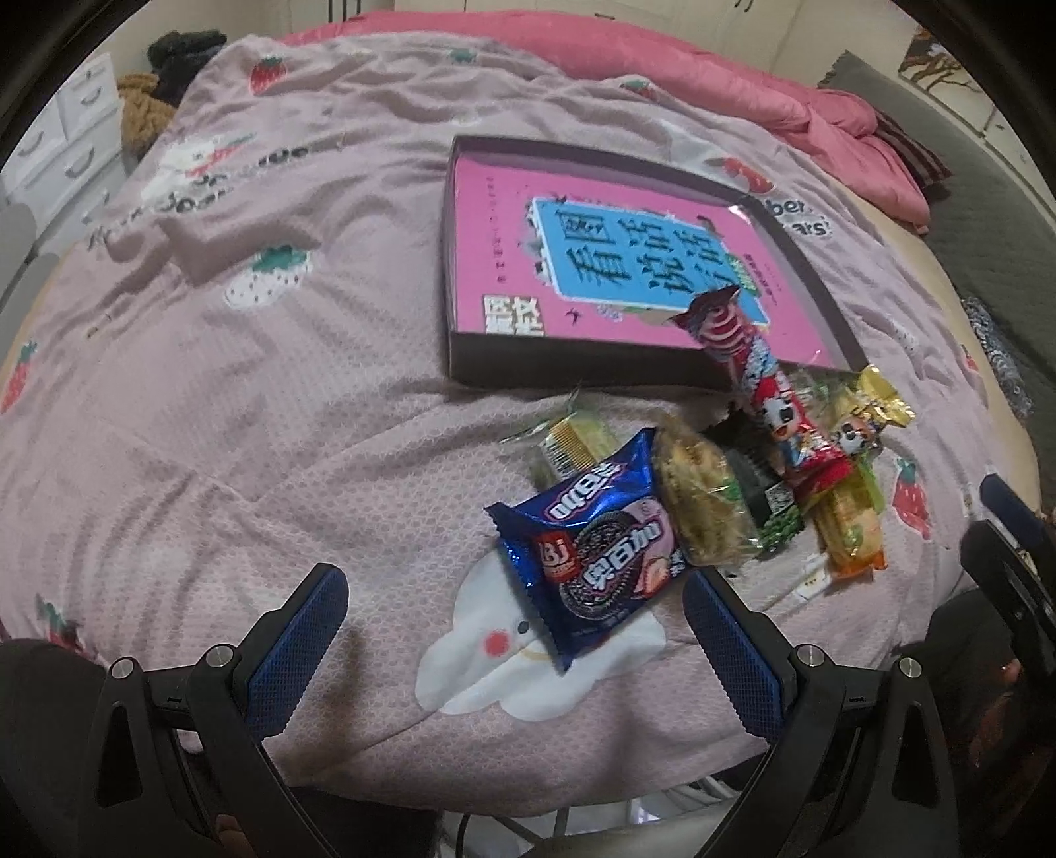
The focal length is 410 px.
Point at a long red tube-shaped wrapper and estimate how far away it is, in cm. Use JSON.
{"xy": [713, 320], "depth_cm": 16.3}
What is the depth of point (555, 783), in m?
0.129
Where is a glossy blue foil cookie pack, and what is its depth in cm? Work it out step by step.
Location: (592, 549)
Edges: (525, 589), (668, 517)
Apparent size = sqrt((668 - 525)**2 + (589 - 517)**2) = 160 px
Physical size ~ 5.9 cm
Depth = focal length * physical size / apparent size = 410 * 5.9 / 160 = 15.1 cm
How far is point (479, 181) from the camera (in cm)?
25.9
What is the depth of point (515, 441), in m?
0.175
